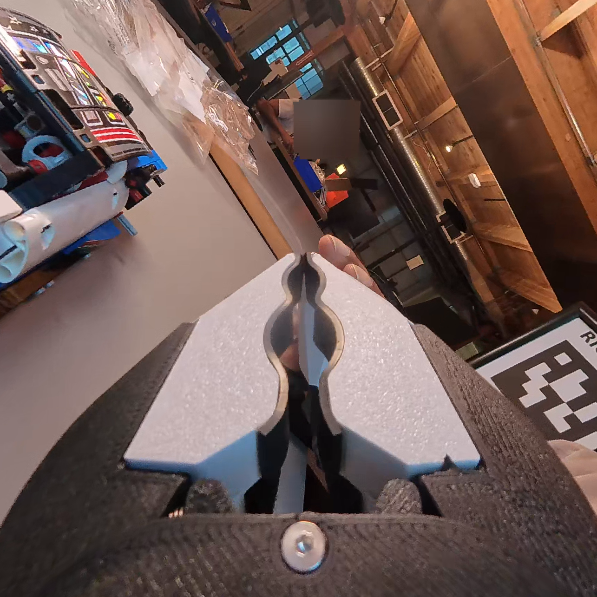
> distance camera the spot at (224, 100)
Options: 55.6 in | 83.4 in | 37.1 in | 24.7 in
24.7 in
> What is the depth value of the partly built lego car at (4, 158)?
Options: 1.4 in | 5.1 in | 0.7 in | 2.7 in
5.1 in
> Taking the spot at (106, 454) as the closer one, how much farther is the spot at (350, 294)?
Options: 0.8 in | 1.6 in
1.6 in
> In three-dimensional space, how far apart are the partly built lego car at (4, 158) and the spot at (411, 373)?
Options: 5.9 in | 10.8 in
5.9 in
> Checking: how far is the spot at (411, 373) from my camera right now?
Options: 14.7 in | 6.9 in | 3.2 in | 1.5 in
3.2 in
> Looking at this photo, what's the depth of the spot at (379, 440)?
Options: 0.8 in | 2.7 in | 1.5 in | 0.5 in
2.7 in
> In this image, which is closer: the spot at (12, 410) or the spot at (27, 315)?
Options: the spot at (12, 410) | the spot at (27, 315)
the spot at (12, 410)
